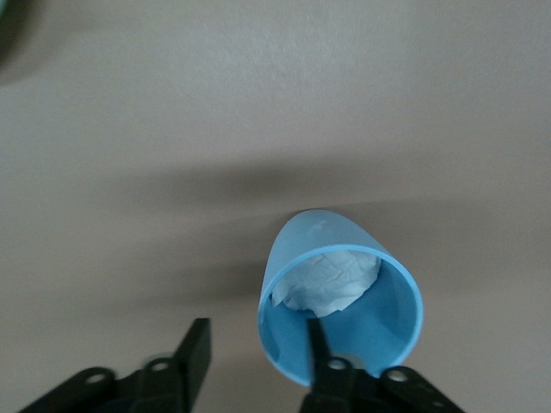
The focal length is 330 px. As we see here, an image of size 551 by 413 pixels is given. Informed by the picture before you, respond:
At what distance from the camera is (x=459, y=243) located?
0.264 m

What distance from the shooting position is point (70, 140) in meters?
0.232

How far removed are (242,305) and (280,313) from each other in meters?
0.075

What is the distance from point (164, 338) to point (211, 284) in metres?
0.066

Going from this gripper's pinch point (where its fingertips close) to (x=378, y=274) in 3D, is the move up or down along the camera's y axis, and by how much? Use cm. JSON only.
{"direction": "up", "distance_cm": 2.2}

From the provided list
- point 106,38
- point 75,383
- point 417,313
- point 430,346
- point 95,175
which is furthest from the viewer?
point 430,346

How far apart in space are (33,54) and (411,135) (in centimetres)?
26.1

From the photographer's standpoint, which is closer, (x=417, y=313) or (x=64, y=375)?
(x=417, y=313)

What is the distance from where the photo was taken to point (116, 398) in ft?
0.345

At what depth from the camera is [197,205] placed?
248mm

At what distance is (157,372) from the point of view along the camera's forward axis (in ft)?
0.366

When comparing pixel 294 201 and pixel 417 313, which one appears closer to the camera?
pixel 417 313

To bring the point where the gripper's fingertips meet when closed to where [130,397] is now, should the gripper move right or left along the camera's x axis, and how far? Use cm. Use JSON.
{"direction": "left", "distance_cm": 3.7}

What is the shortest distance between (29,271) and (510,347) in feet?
1.341

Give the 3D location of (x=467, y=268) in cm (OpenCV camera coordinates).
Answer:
(15.4, 4.8, 27.0)

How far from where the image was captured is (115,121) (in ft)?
0.753

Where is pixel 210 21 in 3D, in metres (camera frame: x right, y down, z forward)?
(-0.044, -0.122, 0.214)

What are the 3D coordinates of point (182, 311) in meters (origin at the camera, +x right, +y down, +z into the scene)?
(-0.078, 0.083, 0.273)

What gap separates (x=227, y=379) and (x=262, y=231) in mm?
143

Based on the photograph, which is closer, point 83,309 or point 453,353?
point 83,309

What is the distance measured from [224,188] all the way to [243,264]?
63mm

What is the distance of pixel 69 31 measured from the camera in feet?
0.699

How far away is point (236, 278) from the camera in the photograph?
10.48 inches

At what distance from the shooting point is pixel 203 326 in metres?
0.152

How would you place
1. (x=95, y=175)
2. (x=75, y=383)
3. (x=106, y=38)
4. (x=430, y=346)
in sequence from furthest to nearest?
(x=430, y=346)
(x=95, y=175)
(x=106, y=38)
(x=75, y=383)

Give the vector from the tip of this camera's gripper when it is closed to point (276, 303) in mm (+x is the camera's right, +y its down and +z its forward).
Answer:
(9, -5, 40)

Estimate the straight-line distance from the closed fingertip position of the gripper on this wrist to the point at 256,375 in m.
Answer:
0.154
